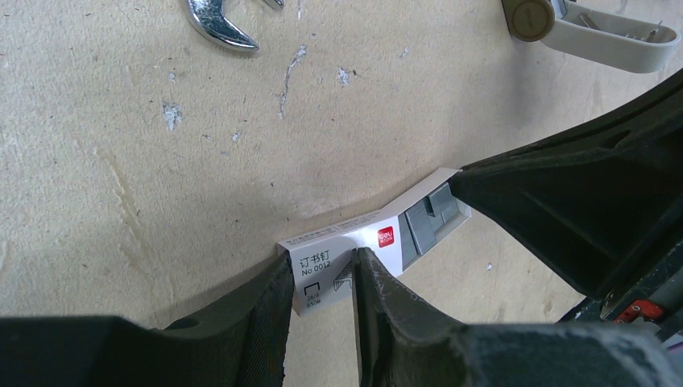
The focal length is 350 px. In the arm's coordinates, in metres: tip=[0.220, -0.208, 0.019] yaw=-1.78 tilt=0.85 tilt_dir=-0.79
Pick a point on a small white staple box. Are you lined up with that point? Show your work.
Small white staple box: at (399, 230)
Spot straight below the gripper: (328, 255)
Gap right in the picture ~ 0.036 m
Gap up in the picture ~ 0.007 m
Picture right, in the arm's axes = (cos(yaw), sin(yaw)) = (cos(-1.78), sin(-1.78)) = (-0.208, -0.978)
Picture up, in the arm's axes = (-sin(yaw), cos(yaw)) = (0.978, -0.208)
Move = gap right * picture right + gap up * picture up = 0.036 * (-0.208, -0.978) + 0.007 * (0.978, -0.208) = (-0.001, -0.037) m
New position = tip + move = (0.220, -0.208) + (-0.001, -0.037) = (0.219, -0.245) m
Distance to move = sqrt((-0.001)**2 + (-0.037)**2) = 0.037 m
Lined up (within 0.02 m)? 0.037 >= 0.02, so no
